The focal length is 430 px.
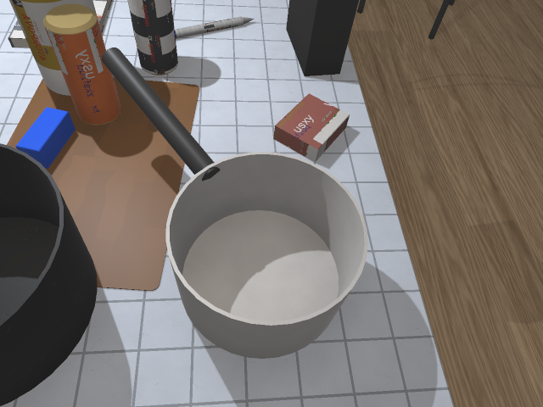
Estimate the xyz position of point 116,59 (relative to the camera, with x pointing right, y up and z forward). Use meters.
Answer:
(-0.155, 0.144, 0.427)

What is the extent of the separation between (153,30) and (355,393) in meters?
0.479

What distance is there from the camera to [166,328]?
39.8cm

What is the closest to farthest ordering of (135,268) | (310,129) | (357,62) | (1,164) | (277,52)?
(1,164), (135,268), (310,129), (277,52), (357,62)

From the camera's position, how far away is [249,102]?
58.8cm

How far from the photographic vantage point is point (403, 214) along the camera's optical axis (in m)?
1.453

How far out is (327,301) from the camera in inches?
16.66

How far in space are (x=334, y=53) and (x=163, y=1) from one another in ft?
0.788

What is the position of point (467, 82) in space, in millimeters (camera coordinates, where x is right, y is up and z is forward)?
(876, 541, 1911)

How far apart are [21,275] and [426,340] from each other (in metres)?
0.396

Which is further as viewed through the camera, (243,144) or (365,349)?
(243,144)

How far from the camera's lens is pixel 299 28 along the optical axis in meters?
0.620

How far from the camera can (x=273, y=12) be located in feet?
2.374

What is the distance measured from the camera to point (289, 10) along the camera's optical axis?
0.661 m

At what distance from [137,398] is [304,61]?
0.480 m

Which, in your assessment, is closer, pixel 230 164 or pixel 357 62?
pixel 230 164

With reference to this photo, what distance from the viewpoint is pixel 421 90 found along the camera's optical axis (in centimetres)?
185.2
